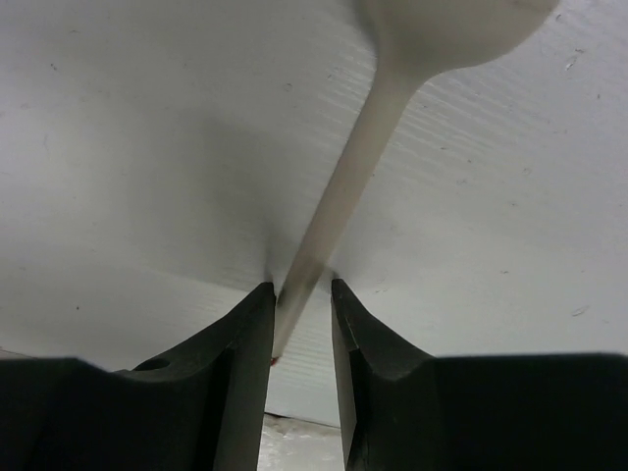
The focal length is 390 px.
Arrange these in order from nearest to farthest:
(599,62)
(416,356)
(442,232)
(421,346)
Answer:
(416,356), (599,62), (442,232), (421,346)

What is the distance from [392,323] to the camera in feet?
0.530

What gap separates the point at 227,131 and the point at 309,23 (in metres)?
0.038

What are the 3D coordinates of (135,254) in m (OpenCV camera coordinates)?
(-0.066, 0.006, 0.142)

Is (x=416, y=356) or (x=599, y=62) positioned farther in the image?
(x=599, y=62)

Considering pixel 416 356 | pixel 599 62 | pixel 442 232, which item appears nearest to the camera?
pixel 416 356

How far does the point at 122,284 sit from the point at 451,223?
12.5cm

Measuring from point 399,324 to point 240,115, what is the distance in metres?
0.104

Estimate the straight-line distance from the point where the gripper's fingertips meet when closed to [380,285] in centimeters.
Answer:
3.0

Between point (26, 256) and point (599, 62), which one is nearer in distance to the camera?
point (599, 62)

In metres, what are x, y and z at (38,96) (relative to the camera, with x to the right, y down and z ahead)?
(-0.080, -0.041, 0.110)

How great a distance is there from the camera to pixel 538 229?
13.5 centimetres

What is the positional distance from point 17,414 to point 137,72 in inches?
3.94

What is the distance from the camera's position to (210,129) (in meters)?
0.116

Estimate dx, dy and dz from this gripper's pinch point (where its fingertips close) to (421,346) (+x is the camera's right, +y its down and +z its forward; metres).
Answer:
(0.051, 0.028, 0.021)

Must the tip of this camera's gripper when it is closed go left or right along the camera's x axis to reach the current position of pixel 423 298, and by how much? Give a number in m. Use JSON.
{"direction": "right", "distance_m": 0.048}

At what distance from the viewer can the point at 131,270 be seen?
146mm

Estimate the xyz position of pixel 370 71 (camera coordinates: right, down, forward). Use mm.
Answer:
(15, -46, 107)

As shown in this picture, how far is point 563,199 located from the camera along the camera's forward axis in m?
0.129

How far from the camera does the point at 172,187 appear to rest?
12.7cm

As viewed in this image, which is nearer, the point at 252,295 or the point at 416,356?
the point at 416,356

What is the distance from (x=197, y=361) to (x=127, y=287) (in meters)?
0.092

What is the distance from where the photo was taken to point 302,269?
14.5cm

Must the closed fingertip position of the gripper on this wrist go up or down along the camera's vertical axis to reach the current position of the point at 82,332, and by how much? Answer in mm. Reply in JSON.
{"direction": "down", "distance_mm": 21}

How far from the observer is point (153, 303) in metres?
0.155

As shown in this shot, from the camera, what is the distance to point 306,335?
6.50 inches
